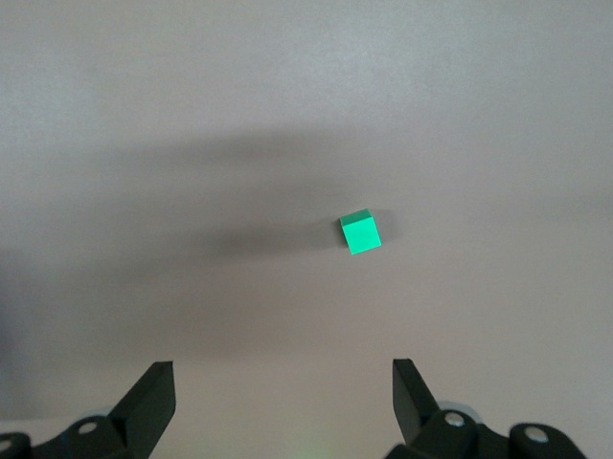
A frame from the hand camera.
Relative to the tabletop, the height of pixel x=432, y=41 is 0.0 centimeters.
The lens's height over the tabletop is 41.9 centimeters.
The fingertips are 28.4 centimeters off the tabletop.
